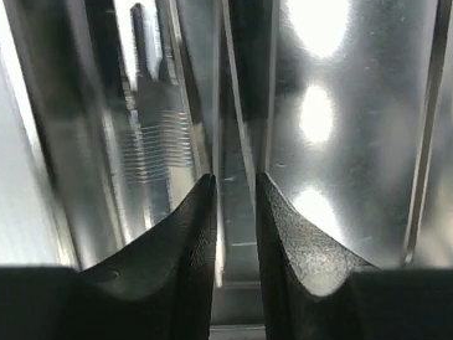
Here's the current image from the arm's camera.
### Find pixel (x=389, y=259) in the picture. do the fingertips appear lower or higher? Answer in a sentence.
The fingertips are higher in the picture.

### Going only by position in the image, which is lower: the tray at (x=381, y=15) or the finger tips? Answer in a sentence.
In the image, the finger tips appear lower than the tray at (x=381, y=15).

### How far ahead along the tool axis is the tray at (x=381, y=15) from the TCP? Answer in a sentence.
The axial distance from the jaws to the tray at (x=381, y=15) is 4.6 cm.

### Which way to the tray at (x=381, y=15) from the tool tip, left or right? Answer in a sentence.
Horizontally, the tray at (x=381, y=15) is offset from the gripper to the right.

